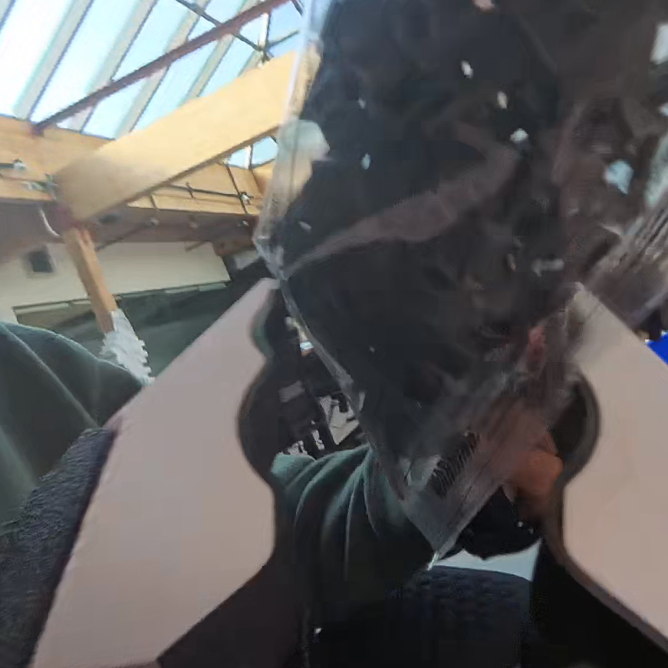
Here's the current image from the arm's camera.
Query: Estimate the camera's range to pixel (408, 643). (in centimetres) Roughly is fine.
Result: 41 centimeters
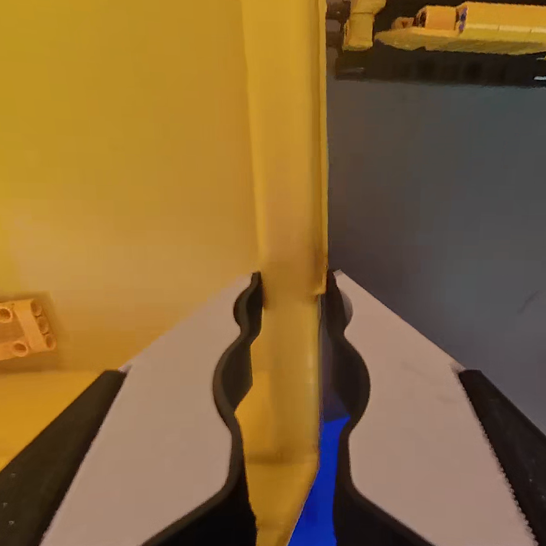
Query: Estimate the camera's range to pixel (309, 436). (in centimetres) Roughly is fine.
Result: 15 centimeters
